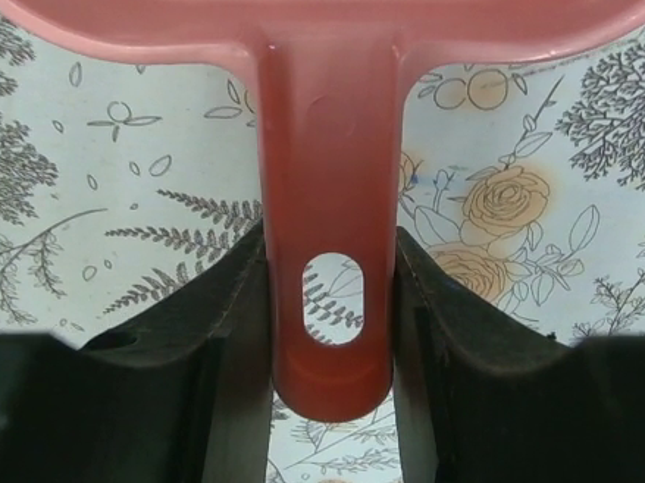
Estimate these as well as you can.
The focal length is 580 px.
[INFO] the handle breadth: 2.6 cm
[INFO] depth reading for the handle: 11.0 cm
